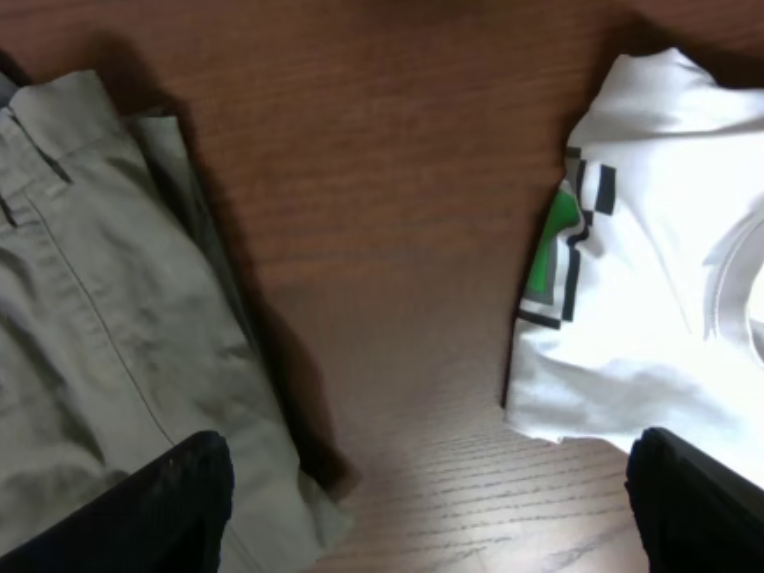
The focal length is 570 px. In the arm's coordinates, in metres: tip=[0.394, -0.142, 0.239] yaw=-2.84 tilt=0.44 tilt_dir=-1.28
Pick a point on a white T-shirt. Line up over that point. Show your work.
White T-shirt: pixel (740, 202)
Going straight down, the gripper lands at: (426, 307)
Offset right in the image ≈ 0.149 m
Offset up in the image ≈ 0.059 m
Image right, in the arm's axes = (cos(yaw), sin(yaw)) = (cos(-2.84), sin(-2.84)) = (-0.955, -0.297)
Image up, in the arm's axes = (-sin(yaw), cos(yaw)) = (0.297, -0.955)
Move = offset right × image right + offset up × image up = 0.149 × (-0.955, -0.297) + 0.059 × (0.297, -0.955) = (-0.125, -0.101) m
Target = tip + move = (0.394, -0.142) + (-0.125, -0.101) = (0.269, -0.243) m
Length of the move = √((-0.125)² + (-0.101)²) = 0.161 m
Already lined up (within 0.02 m)? 0.161 ≥ 0.02, so no
